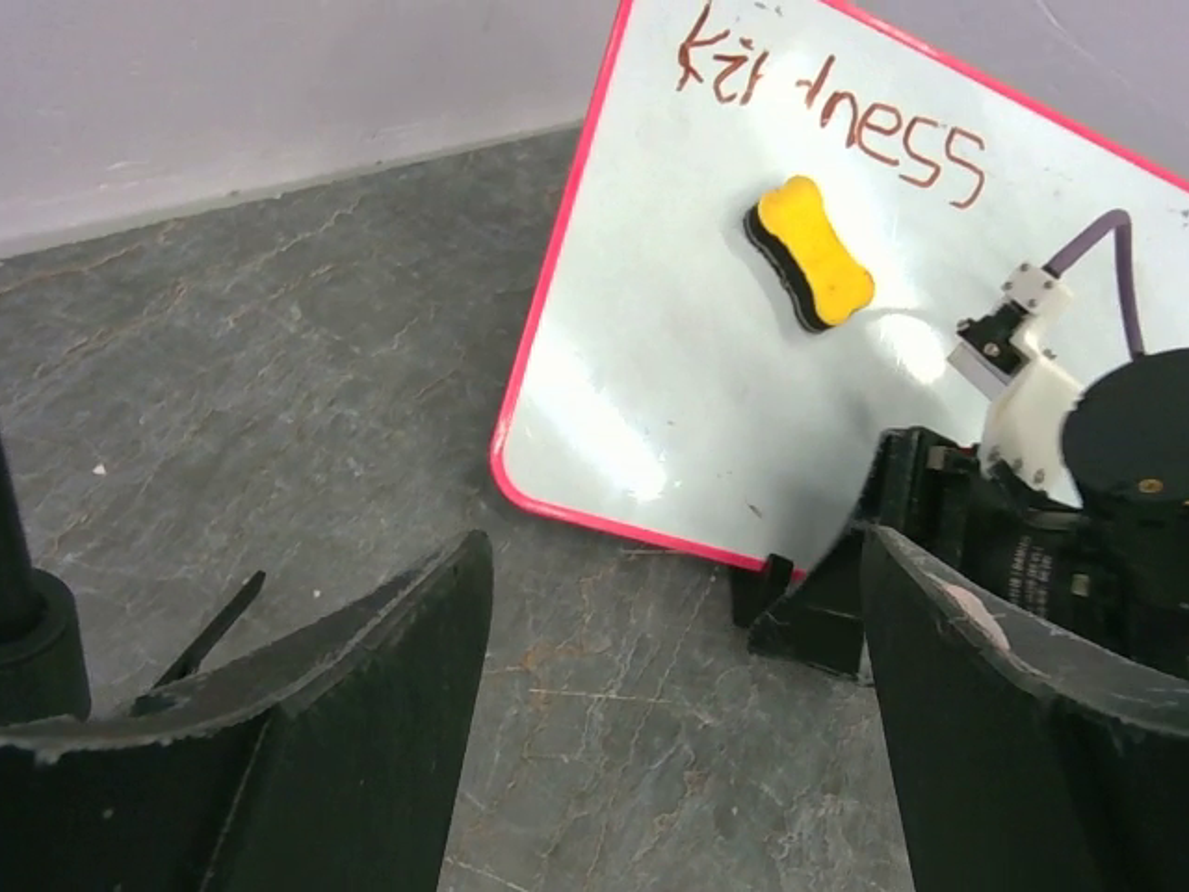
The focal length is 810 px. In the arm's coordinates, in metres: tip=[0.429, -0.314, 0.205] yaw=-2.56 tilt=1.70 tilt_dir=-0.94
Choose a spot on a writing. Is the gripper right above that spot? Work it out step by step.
Writing: at (911, 144)
Where the gripper would land: (469, 889)
Gap right in the image ≈ 0.138 m
Gap up in the image ≈ 0.328 m
Image right, in the arm's axes = (cos(yaw), sin(yaw)) = (cos(-2.56), sin(-2.56)) = (-0.836, -0.549)
Image up, in the arm's axes = (-sin(yaw), cos(yaw)) = (0.549, -0.836)
Move = gap right · image right + gap up · image up = 0.138 · (-0.836, -0.549) + 0.328 · (0.549, -0.836) = (0.065, -0.350) m
Goal = tip + move = (0.429, -0.314) + (0.065, -0.350) = (0.494, -0.664) m
Length of the move = √(0.065² + (-0.350)²) = 0.356 m
Lined up (within 0.02 m)? 0.356 ≥ 0.02, so no
